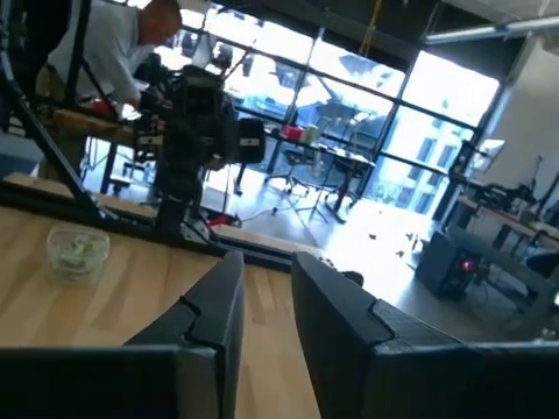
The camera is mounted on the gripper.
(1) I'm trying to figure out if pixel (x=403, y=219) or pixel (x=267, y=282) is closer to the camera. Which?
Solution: Pixel (x=267, y=282).
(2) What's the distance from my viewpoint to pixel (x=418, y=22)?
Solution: 4.57 meters.
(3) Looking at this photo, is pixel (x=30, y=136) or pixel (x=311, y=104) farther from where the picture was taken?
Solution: Pixel (x=311, y=104).
